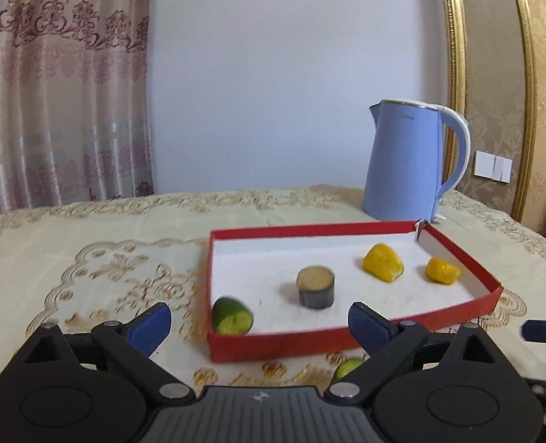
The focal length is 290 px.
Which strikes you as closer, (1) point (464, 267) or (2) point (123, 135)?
(1) point (464, 267)

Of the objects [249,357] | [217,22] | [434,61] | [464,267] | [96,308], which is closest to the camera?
[249,357]

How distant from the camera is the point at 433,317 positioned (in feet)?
0.743

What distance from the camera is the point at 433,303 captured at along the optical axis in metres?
0.281

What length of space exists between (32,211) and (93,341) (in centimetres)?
66.2

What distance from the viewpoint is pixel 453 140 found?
33.25 inches

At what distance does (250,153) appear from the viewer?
118.5cm

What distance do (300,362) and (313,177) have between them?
1.009 metres

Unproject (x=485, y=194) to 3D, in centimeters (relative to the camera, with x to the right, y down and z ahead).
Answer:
(80.5, -11.1, 87.7)

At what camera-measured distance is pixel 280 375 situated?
199 millimetres

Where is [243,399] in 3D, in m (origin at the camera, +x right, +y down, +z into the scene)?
(-0.006, 0.040, 0.057)

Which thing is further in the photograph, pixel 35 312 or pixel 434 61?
pixel 434 61

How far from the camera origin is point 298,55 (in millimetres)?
990

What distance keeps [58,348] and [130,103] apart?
4.382 ft

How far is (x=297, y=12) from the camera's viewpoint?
920 mm

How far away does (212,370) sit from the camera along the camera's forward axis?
19.9cm

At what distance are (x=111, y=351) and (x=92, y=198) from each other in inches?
46.94

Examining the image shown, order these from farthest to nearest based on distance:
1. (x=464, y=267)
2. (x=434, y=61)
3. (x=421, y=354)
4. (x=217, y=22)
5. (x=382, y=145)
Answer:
1. (x=217, y=22)
2. (x=434, y=61)
3. (x=382, y=145)
4. (x=464, y=267)
5. (x=421, y=354)

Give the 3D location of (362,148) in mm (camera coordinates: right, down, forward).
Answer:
(349, -286, 1074)

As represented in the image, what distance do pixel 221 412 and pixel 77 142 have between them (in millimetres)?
1097

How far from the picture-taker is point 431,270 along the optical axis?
12.54 inches

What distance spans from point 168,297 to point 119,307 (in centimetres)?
5.4
